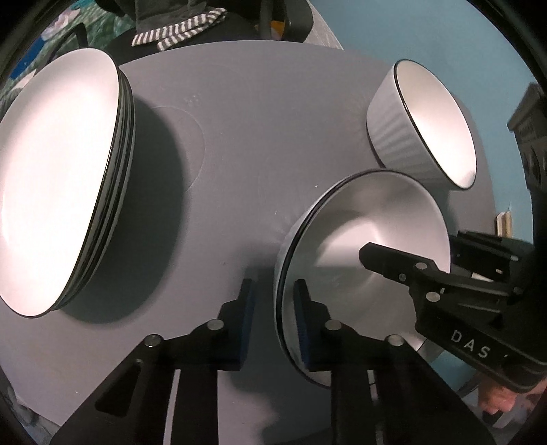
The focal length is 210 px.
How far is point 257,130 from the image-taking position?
0.128 m

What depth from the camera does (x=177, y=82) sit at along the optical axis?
11.5 cm

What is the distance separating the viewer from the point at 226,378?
4.74 inches

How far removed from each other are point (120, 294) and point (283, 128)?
15.7 centimetres

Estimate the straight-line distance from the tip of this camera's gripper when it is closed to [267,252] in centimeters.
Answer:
2.2

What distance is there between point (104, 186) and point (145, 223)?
0.164ft

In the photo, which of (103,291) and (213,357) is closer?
(213,357)

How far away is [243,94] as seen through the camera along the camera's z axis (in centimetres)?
12.6

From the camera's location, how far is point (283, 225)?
131 mm

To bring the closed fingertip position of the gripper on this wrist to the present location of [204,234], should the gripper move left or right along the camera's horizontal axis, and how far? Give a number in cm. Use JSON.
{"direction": "left", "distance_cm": 4.0}

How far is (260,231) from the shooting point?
12.7 cm

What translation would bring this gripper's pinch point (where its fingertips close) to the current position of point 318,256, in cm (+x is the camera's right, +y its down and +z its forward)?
(2.9, -1.9, -0.3)

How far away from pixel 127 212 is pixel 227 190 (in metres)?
0.067

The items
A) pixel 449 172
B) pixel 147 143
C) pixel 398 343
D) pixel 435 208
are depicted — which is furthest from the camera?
pixel 449 172

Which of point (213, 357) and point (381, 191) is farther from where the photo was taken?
point (381, 191)

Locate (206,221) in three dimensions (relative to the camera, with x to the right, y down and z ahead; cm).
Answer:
(-3.9, -0.5, 12.0)

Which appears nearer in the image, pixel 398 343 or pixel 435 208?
pixel 398 343

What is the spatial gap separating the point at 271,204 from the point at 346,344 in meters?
0.090

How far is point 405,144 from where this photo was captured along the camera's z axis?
0.106 metres

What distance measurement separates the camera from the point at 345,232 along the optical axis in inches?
5.11

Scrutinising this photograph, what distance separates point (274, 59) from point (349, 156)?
104mm

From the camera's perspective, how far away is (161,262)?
11.4cm

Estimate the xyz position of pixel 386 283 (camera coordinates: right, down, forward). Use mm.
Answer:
(82, 38, 132)

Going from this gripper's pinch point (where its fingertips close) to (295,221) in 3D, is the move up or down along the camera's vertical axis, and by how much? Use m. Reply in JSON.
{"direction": "up", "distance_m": 0.041}

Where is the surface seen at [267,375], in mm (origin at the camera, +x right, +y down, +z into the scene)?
(-4, 105, 127)

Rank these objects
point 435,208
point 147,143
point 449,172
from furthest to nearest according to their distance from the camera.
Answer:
point 449,172, point 147,143, point 435,208

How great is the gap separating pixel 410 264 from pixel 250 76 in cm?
16.5
